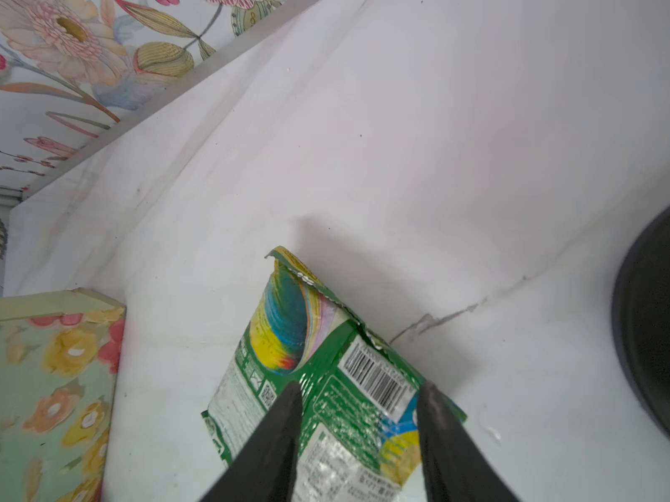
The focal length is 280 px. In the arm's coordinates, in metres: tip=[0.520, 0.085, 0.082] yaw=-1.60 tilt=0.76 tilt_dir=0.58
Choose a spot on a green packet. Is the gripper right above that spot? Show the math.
Green packet: pixel (307, 342)
Going straight down, the gripper lands at: (395, 366)
Error right in the image ≈ -0.046 m
Error up in the image ≈ 0.007 m
Image right, in the arm's axes = (cos(yaw), sin(yaw)) = (cos(-1.60), sin(-1.60)) = (-0.029, -1.000)
Image up, in the arm's axes = (-sin(yaw), cos(yaw)) = (1.000, -0.029)
Move = error right × image right + error up × image up = -0.046 × (-0.029, -1.000) + 0.007 × (1.000, -0.029) = (0.008, 0.046) m
New position = tip + move = (0.520, 0.085) + (0.008, 0.046) = (0.528, 0.131) m
Length of the move = √(0.008² + 0.046²) = 0.047 m
Lined up (within 0.02 m)? 0.047 ≥ 0.02, so no
